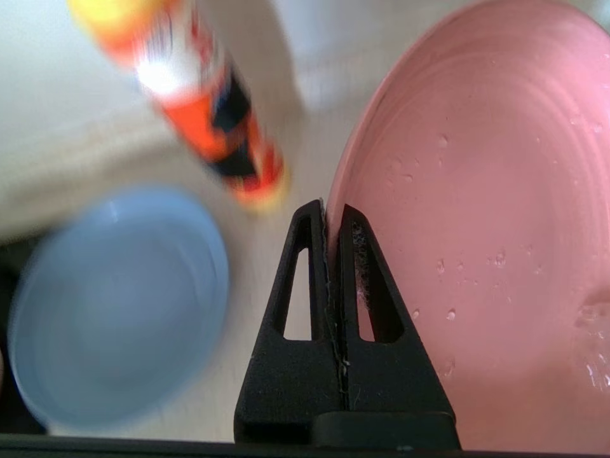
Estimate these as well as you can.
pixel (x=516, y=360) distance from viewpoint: 8.2 in.
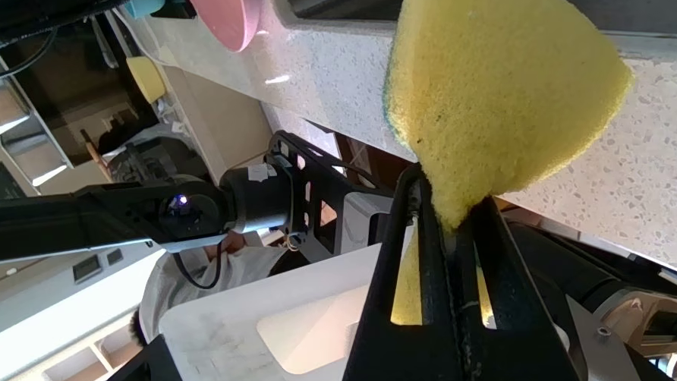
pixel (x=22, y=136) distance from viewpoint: 55.2 in.
